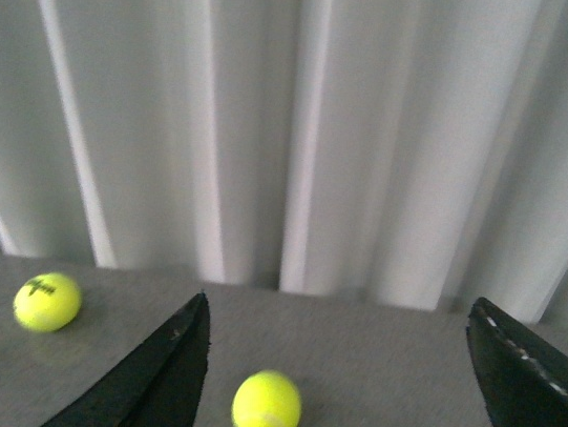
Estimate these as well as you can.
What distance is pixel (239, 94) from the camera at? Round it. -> Pixel (239, 94) sits about 18 inches away.
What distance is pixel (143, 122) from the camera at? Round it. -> Pixel (143, 122) sits about 21 inches away.
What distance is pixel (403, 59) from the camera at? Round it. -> Pixel (403, 59) sits about 17 inches away.
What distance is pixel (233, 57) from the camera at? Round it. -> Pixel (233, 57) sits about 17 inches away.
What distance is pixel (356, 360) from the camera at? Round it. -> Pixel (356, 360) sits about 21 inches away.
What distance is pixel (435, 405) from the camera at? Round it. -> Pixel (435, 405) sits about 19 inches away.
